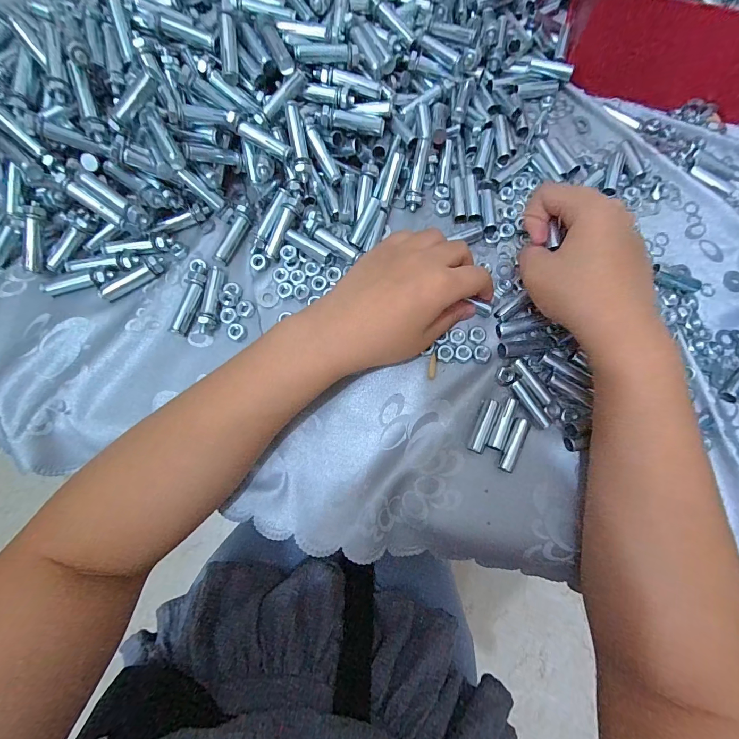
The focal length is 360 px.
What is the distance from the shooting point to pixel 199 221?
0.985ft

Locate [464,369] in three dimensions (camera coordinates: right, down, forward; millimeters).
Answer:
(73, 0, 273)

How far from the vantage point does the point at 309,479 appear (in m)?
0.26

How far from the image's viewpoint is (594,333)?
8.43 inches

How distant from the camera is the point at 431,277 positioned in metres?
0.22

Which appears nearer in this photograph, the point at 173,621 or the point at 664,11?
the point at 664,11

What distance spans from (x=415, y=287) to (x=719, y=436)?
0.25 m

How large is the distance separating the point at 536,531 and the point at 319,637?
0.24 metres

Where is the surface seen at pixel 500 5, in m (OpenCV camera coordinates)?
(0.125, -0.350, 0.344)

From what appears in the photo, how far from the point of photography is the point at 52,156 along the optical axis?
25.9 centimetres

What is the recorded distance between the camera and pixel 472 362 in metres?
0.27

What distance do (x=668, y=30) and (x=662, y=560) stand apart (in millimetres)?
426

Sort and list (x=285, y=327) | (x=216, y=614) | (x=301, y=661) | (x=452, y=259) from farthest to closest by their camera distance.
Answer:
(x=216, y=614)
(x=301, y=661)
(x=452, y=259)
(x=285, y=327)

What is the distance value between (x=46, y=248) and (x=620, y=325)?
0.41 metres

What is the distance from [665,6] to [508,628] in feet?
3.75

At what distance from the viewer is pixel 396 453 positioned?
0.837ft

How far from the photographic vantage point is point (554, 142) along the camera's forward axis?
0.32 m

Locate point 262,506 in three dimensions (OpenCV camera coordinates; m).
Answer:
(-0.077, 0.099, 0.258)

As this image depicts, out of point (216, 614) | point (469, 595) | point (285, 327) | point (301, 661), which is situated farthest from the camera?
point (469, 595)

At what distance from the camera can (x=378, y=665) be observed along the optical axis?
33.7 centimetres

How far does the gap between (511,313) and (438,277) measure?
9.3 cm

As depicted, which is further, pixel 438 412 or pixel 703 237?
pixel 703 237

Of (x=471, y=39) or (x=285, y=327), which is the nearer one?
(x=285, y=327)
